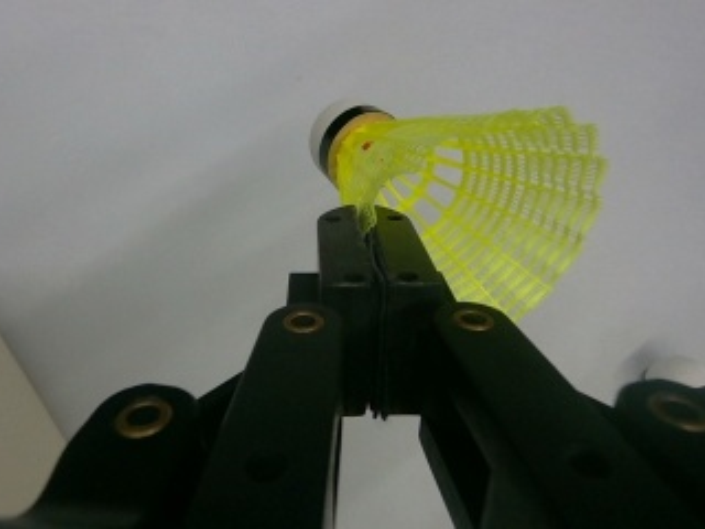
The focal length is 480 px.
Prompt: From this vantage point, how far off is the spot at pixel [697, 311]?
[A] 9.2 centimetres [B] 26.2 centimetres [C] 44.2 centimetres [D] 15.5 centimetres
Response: B

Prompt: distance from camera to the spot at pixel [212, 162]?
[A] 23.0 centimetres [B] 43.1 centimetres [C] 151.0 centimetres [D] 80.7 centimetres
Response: A

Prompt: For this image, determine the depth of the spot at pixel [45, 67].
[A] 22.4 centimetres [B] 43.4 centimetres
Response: A

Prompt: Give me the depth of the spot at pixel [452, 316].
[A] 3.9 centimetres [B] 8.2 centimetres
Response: B

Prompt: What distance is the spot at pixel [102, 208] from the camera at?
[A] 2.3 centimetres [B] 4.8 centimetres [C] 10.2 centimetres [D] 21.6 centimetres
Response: D

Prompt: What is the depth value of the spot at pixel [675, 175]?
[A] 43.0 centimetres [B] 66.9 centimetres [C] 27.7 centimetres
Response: C

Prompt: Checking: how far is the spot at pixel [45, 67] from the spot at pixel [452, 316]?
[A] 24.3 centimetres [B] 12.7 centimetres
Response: A

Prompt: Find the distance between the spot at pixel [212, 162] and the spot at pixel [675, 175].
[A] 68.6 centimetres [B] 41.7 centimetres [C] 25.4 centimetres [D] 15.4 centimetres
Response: C

